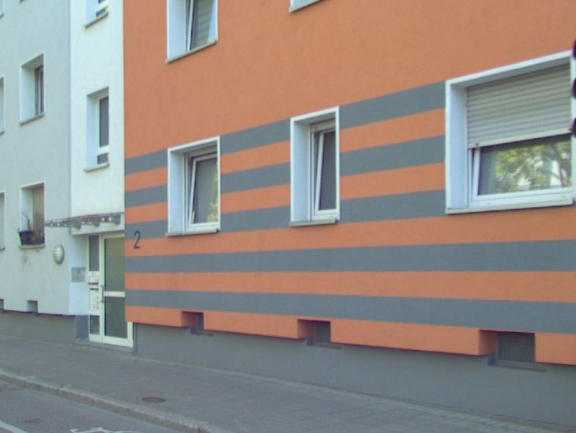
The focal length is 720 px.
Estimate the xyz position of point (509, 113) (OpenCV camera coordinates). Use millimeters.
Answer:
(2181, -996, 7955)

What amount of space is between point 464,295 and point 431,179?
1267 millimetres

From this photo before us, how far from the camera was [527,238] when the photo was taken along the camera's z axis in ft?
24.5

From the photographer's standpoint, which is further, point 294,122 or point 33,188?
point 33,188

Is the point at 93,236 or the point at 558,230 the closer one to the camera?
the point at 558,230

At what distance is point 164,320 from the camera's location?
11.5 m

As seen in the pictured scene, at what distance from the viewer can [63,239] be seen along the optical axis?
1408cm

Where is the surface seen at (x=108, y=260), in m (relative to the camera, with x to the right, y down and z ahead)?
(-3.51, 0.82, 13.73)

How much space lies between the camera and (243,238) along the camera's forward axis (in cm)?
1018

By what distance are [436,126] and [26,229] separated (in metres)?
10.5

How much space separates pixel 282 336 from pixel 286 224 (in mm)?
1448

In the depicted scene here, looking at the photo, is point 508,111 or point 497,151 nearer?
point 508,111

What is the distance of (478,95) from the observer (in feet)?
27.0

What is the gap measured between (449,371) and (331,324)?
6.02 ft

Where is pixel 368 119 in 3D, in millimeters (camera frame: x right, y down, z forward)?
(892, -1088, 8819)

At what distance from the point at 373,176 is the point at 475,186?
1.11 metres

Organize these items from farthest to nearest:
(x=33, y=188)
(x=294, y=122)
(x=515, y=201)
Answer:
1. (x=33, y=188)
2. (x=294, y=122)
3. (x=515, y=201)

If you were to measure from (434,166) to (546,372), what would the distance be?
7.49 ft

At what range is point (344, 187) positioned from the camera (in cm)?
1009

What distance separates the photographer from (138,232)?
1211 centimetres

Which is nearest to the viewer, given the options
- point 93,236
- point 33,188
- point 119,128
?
point 119,128

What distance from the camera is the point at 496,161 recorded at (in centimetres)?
850

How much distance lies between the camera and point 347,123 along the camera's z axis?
29.6ft
